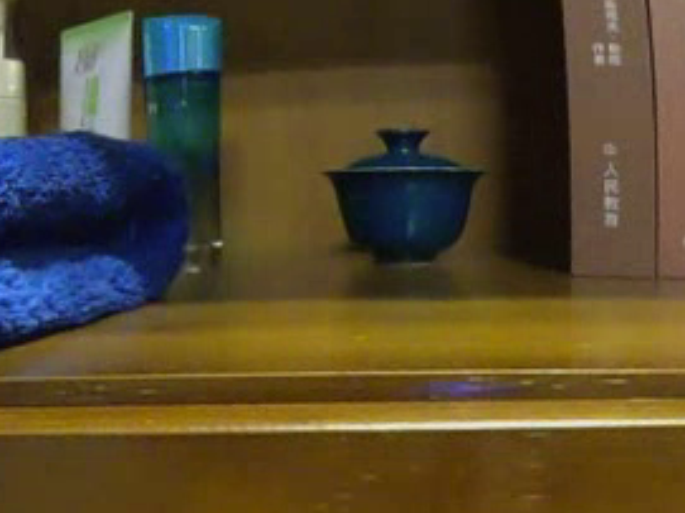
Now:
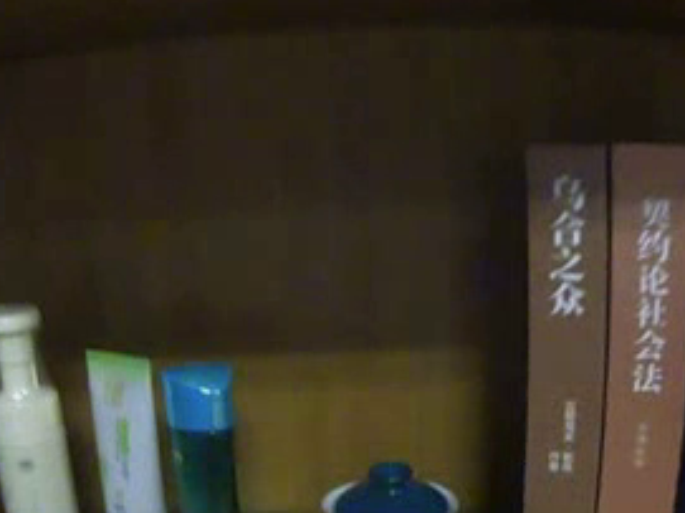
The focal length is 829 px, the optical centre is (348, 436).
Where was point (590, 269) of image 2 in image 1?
out of view
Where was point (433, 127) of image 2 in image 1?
out of view
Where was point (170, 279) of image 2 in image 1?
[160, 3]
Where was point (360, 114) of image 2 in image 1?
out of view
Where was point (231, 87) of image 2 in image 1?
out of view
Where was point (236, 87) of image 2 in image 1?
out of view
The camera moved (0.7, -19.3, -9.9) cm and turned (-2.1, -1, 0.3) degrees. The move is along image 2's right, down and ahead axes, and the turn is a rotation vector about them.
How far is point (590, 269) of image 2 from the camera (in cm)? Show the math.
Match in image 1: out of view, so can't triangulate
Depth ≈ 33.9 cm
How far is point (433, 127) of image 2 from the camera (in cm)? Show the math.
Match in image 1: out of view, so can't triangulate
Depth ≈ 46.9 cm
